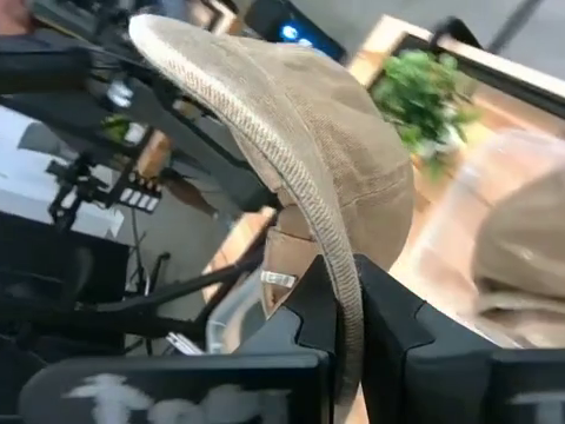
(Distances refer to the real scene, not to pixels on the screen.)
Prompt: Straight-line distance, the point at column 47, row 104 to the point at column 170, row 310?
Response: 125 cm.

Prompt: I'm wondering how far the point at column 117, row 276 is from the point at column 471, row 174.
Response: 333 cm.

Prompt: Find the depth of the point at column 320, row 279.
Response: 9 cm.

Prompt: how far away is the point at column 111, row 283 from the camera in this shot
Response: 327 cm.

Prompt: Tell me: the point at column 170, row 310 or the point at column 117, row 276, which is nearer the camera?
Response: The point at column 170, row 310.

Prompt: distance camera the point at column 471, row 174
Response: 53 cm.

